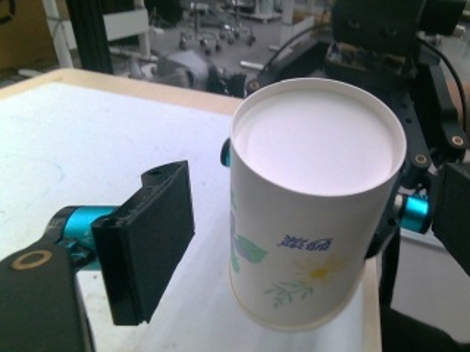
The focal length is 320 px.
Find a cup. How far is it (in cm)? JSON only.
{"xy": [317, 150], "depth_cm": 9.9}
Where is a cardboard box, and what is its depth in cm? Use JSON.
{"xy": [13, 46], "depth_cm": 190.1}
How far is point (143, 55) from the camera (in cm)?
247.7
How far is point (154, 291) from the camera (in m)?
0.077
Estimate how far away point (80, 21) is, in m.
1.101
